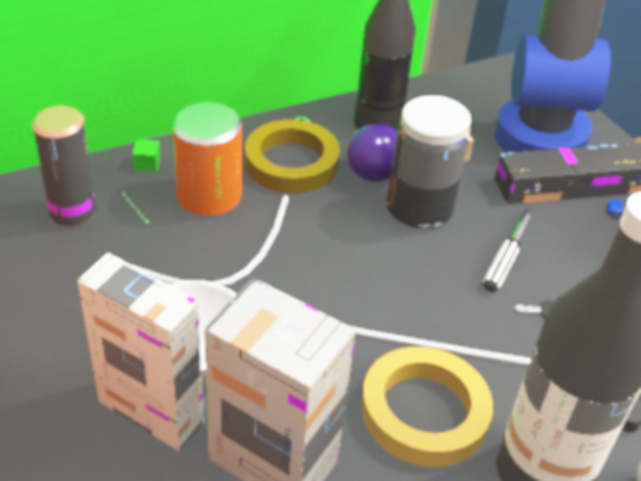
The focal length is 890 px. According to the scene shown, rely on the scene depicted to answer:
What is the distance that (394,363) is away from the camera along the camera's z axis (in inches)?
32.73

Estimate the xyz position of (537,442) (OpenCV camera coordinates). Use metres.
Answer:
(0.164, 0.154, 0.713)

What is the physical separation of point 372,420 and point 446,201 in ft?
0.933

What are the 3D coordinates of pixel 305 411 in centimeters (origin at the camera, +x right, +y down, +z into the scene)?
(-1.2, 12.1, 63.9)

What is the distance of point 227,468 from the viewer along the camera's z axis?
76.1 centimetres

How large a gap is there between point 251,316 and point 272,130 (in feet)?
1.490

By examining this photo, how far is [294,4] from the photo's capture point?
136.7 cm

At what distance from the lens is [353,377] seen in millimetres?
845

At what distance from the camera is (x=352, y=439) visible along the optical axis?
79.7cm

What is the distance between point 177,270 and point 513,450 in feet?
1.246

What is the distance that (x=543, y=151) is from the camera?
3.436ft

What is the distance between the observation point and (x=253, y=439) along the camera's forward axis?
2.312 ft

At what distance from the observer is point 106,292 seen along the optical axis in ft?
2.234
